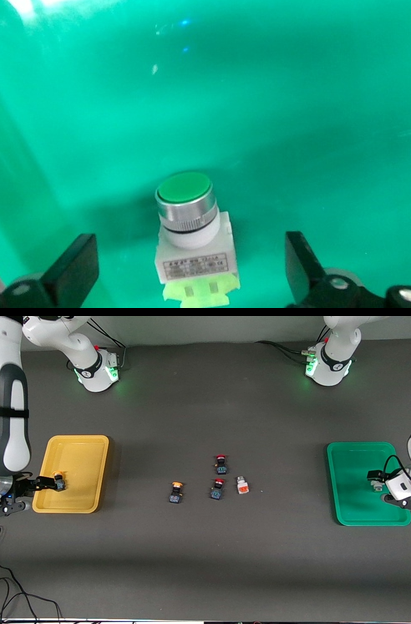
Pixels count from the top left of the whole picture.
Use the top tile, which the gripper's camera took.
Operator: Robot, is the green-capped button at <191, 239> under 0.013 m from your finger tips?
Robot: No.
